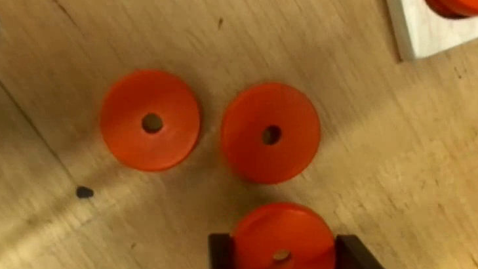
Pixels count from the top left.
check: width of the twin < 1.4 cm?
No.
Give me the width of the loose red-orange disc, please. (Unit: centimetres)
3.6 cm wide.
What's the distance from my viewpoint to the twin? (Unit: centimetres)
It's 17.3 cm away.
